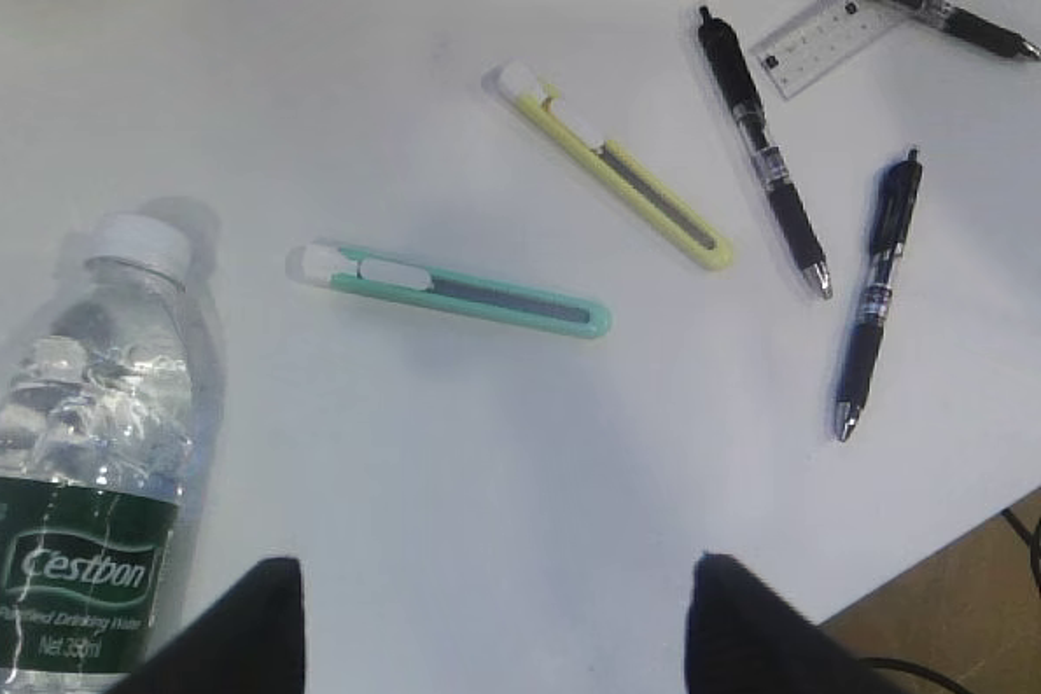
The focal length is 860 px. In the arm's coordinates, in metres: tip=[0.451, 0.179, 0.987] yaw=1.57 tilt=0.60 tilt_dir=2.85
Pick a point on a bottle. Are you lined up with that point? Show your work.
Bottle: pixel (67, 520)
Where the gripper would land if lowered straight down: (381, 586)
Error right in the picture: about -0.098 m
Error up in the picture: about 0.020 m
Picture right, in the arm's axes = (cos(yaw), sin(yaw)) = (cos(1.57), sin(1.57)) = (0.001, 1.000)
Picture up, in the arm's axes = (-sin(yaw), cos(yaw)) = (-1.000, 0.001)
Move = error right * picture right + error up * picture up = -0.098 * (0.001, 1.000) + 0.020 * (-1.000, 0.001) = (-0.020, -0.098) m
New position = tip + move = (0.451, 0.179) + (-0.020, -0.098) = (0.431, 0.081) m
Length of the move = sqrt((-0.020)^2 + (-0.098)^2) = 0.100 m
Lined up (within 0.02 m)? 0.100 >= 0.02, so no
